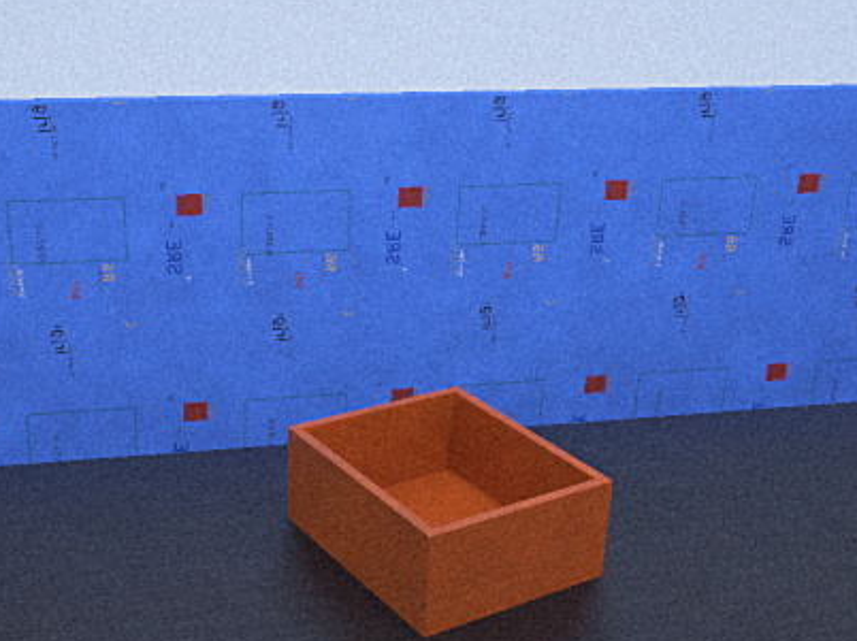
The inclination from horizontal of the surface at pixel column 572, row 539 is 90 degrees.
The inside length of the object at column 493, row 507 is 15.9 cm.
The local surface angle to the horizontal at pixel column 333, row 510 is 90 degrees.
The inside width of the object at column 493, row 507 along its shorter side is 13.0 cm.
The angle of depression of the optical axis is 21 degrees.
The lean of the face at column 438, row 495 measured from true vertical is 90 degrees.
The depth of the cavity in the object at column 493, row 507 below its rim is 6.5 cm.
